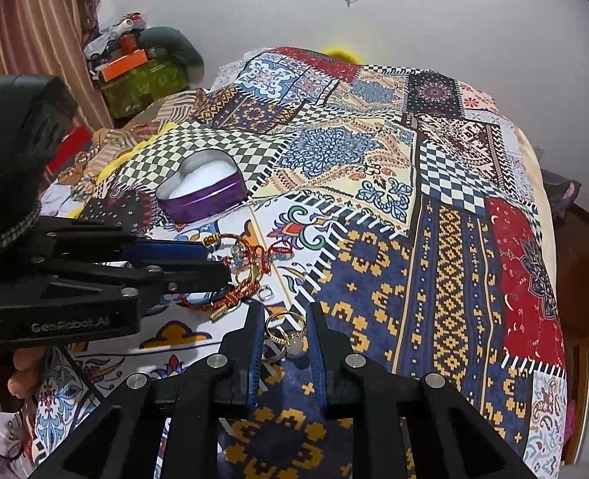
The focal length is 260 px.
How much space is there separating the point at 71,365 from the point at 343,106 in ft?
1.883

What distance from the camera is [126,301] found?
81 mm

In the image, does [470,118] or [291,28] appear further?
[291,28]

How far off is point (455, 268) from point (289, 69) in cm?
56.1

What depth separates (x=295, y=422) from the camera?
0.095 metres

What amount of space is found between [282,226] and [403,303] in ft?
0.348

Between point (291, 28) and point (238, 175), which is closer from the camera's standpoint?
point (238, 175)

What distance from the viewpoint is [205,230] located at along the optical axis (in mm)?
205

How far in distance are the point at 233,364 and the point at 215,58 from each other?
1758 mm

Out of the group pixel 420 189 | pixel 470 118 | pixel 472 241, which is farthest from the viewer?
pixel 470 118

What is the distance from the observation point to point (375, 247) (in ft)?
0.628

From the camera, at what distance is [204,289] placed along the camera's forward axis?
0.455ft

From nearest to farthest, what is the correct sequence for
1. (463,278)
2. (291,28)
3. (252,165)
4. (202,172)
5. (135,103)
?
(463,278) < (202,172) < (252,165) < (291,28) < (135,103)

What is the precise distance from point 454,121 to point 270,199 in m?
0.482

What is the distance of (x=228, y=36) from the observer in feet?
3.813

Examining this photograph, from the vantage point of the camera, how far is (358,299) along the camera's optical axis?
0.516ft

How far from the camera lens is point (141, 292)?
3.75 inches

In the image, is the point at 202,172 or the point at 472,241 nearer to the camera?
the point at 472,241

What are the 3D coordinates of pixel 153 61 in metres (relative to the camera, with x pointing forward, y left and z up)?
(1.122, 0.813, 1.070)

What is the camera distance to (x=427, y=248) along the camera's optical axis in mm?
201

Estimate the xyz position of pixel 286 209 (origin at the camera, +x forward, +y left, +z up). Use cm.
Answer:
(21.7, 0.6, 2.5)

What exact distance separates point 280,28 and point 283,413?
153.6 cm

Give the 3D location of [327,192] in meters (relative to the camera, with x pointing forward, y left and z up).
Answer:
(0.225, -0.029, 0.041)
